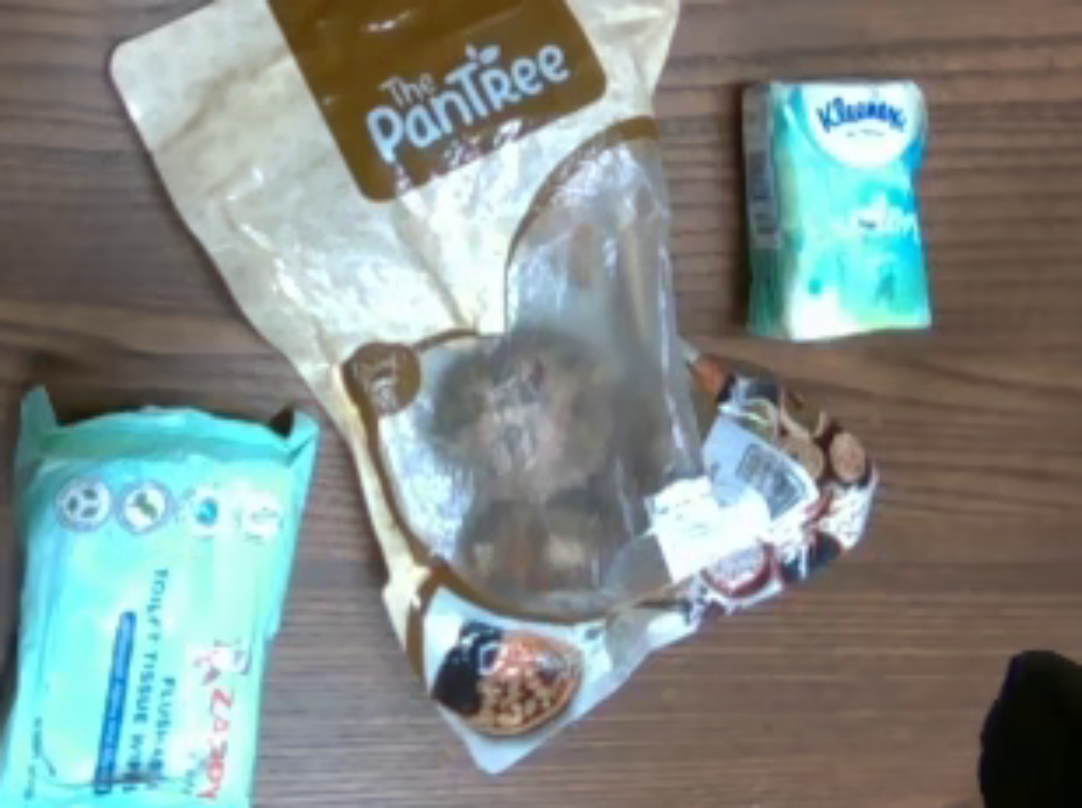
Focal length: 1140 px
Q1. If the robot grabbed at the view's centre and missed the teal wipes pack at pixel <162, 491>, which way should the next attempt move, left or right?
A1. left

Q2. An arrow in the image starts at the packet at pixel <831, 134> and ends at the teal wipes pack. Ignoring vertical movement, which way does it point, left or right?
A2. left

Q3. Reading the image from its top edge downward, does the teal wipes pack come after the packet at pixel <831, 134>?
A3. yes

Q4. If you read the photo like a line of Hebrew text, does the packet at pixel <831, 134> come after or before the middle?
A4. before

